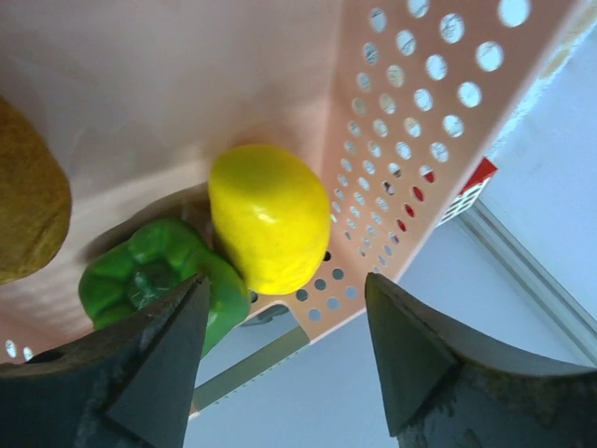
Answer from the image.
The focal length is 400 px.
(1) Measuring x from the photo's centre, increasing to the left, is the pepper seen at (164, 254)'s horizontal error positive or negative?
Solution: positive
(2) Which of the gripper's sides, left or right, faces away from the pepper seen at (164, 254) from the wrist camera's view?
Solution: right
